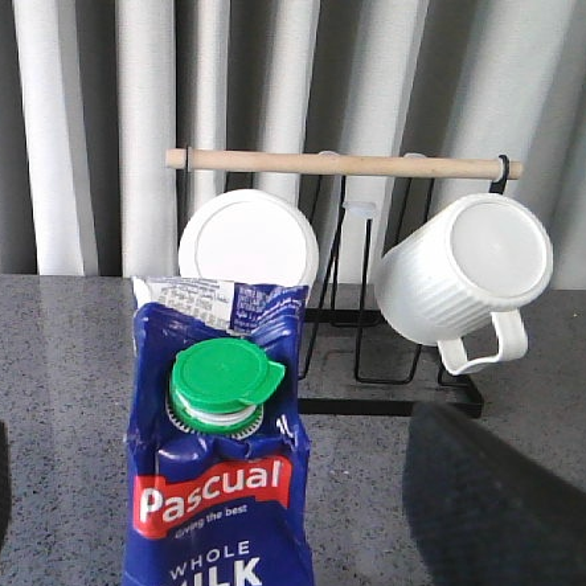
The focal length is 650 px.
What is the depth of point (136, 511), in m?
0.190
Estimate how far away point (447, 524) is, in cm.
9.3
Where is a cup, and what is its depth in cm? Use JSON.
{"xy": [478, 263], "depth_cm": 39.1}
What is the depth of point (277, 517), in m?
0.208
